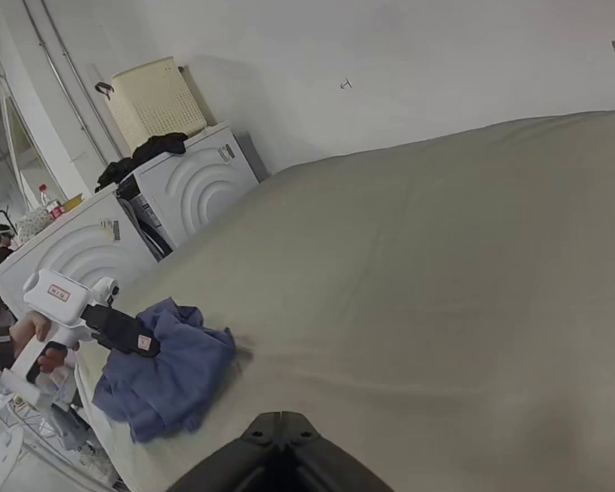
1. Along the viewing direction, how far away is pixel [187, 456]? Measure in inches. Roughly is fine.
Around 11 inches.
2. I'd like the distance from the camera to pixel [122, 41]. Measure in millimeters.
Around 1635 millimeters.
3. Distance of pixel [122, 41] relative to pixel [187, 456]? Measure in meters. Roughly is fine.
Around 2.39 meters.
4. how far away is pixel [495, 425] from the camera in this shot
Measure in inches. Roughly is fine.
Around 7 inches.
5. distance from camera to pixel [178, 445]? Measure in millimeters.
Around 291 millimeters.
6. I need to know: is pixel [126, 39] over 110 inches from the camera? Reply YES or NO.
NO.
